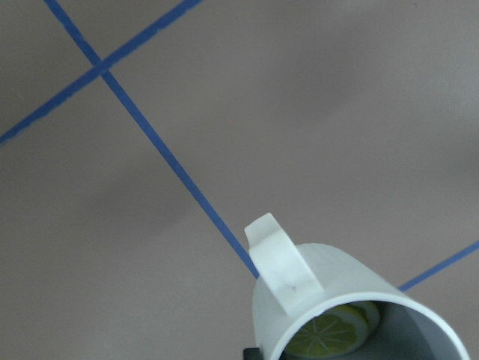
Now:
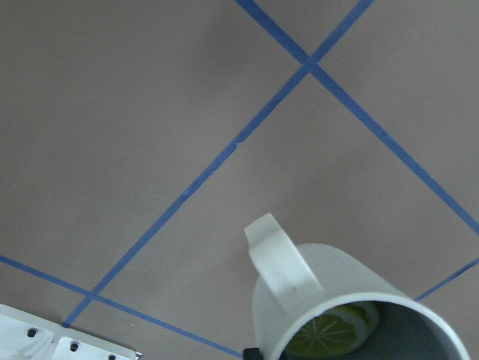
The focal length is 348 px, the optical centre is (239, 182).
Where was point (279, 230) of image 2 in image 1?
moved
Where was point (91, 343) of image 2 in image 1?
out of view
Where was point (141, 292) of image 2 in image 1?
out of view
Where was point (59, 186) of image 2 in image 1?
out of view
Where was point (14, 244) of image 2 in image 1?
out of view
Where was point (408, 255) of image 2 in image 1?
out of view
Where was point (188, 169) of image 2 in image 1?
out of view
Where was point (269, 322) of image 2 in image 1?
moved
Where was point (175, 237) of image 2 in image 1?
out of view
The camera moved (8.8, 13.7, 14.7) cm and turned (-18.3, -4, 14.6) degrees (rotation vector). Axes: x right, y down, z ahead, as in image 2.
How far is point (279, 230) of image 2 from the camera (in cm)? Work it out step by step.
Same point in image 1: it moved, so can't triangulate
Estimated depth ≈ 17.7 cm
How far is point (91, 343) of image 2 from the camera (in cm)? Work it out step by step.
Same point in image 1: out of view, so can't triangulate
Estimated depth ≈ 49.9 cm
